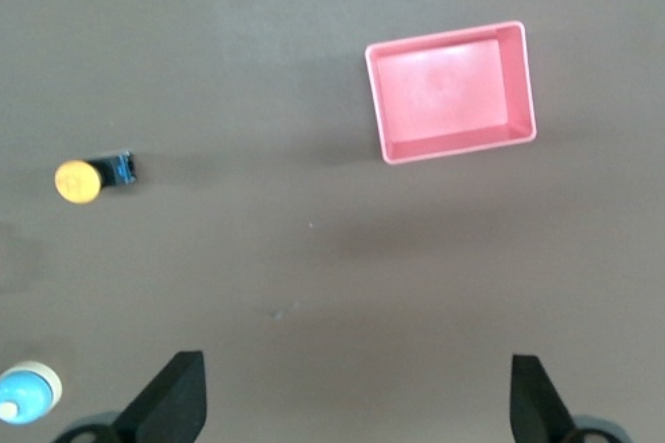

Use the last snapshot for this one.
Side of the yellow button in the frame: left.
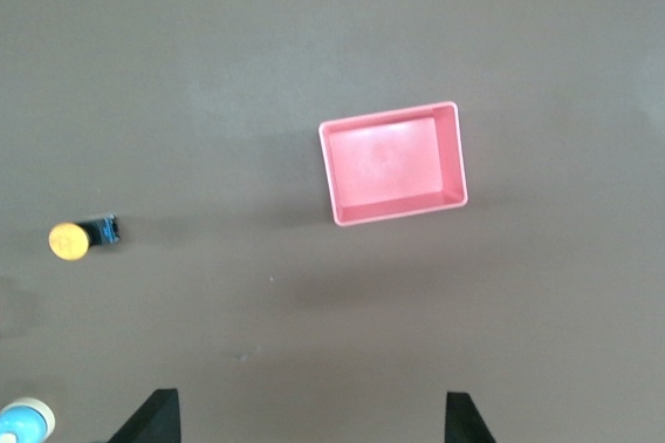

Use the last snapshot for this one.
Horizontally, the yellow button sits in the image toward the left.
